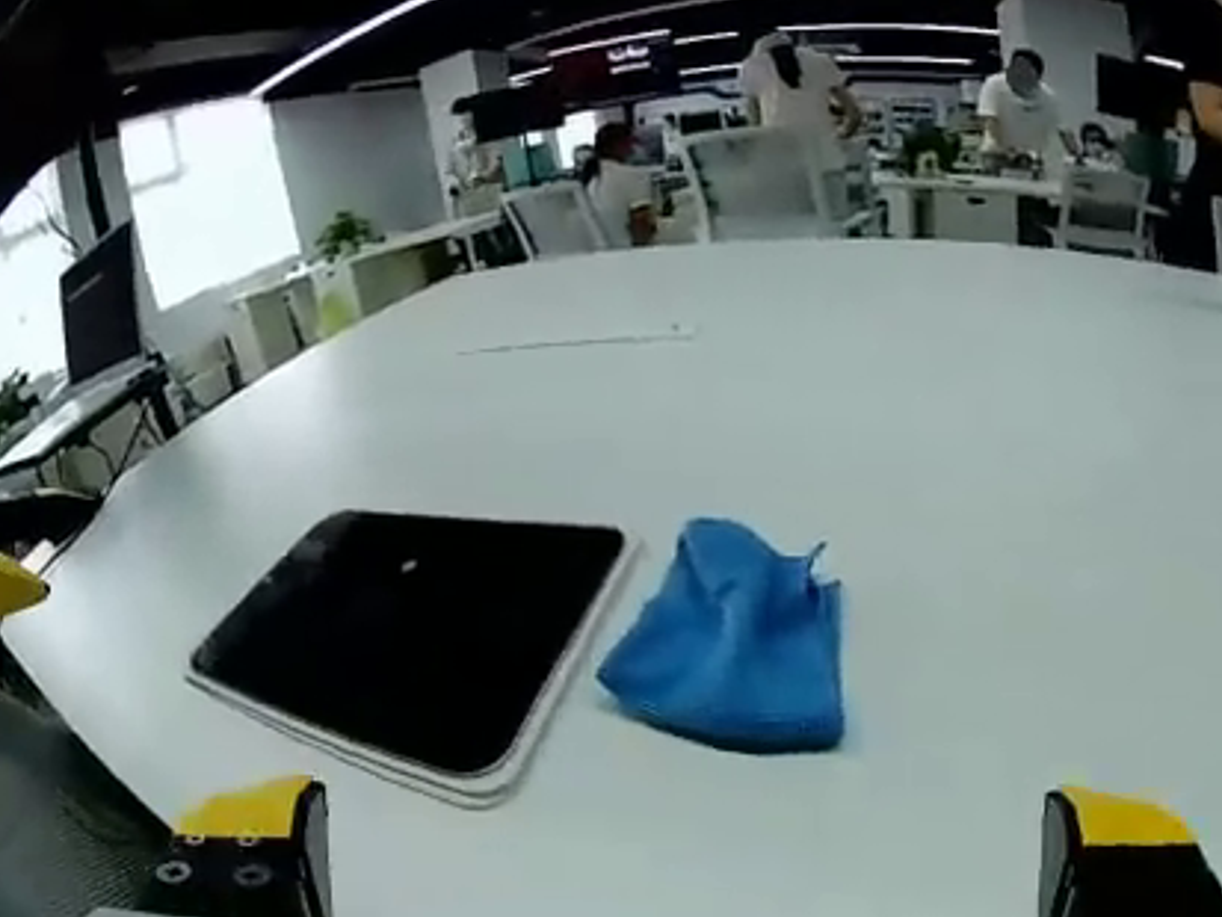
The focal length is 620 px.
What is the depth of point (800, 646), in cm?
22.9
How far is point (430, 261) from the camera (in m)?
3.818
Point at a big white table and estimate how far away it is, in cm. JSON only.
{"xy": [1093, 569], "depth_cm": 24.7}
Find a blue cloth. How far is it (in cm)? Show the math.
Position in the image: (732, 640)
Endpoints: (644, 612), (838, 666)
Apparent span = √((838 − 644)² + (666 − 612)²) = 201 px
Actual span ≈ 8.0 cm
Distance from the camera = focal length × actual span ÷ apparent span = 620 × 8.0 ÷ 201 = 24.7 cm
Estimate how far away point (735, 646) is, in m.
0.225
